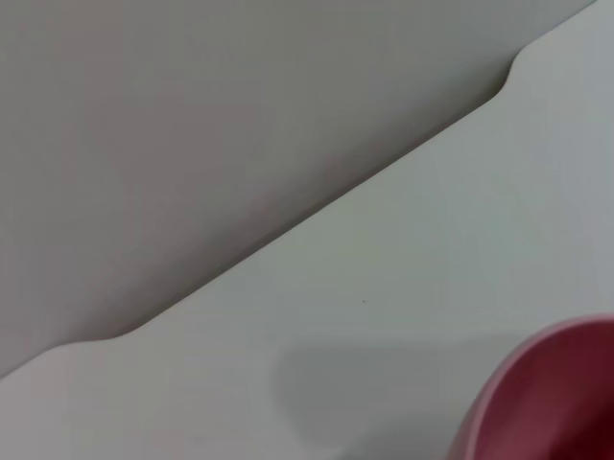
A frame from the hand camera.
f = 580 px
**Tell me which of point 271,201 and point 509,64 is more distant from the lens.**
Between point 271,201 and point 509,64, the object deeper in the scene is point 509,64.

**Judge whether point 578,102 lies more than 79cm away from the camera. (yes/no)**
no

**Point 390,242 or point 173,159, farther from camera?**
Between point 390,242 and point 173,159, the one lying at greater depth is point 390,242.

